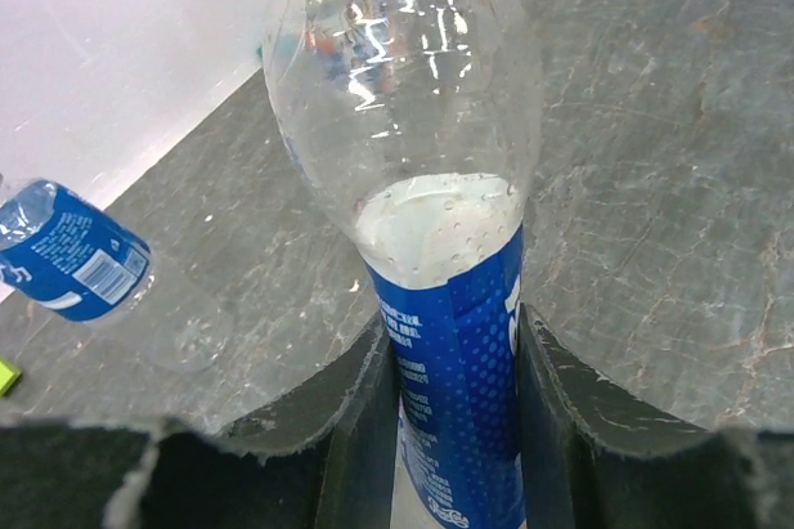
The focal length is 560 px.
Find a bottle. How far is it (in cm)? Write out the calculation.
Position in the image: (48, 242)
Edge pixels: (41, 304), (97, 209)
Size in the image = sqrt((97 - 41)^2 + (304 - 209)^2) = 110 px
Physical size: about 6.5 cm
Distance = focal length * physical size / size in the image = 560 * 6.5 / 110 = 33.1 cm
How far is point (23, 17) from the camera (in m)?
0.512
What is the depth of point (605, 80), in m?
0.455
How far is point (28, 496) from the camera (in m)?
0.032
